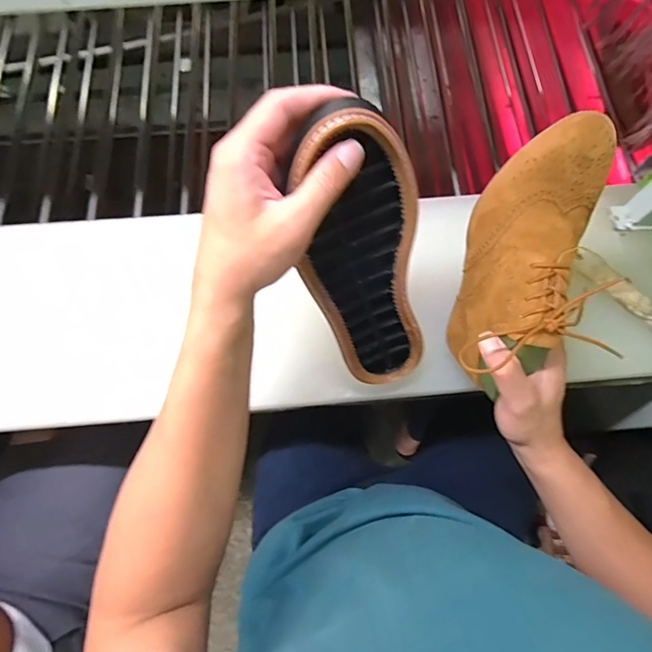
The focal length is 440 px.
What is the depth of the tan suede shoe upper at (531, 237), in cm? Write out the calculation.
Opposite edges: (551, 125), (495, 397)
Actual size ~ 22.8 cm
Size in pixels = sqrt((551 - 495)**2 + (397 - 125)**2) = 278 px
Depth = focal length * actual size / size in pixels = 440 * 22.8 / 278 = 36.1 cm
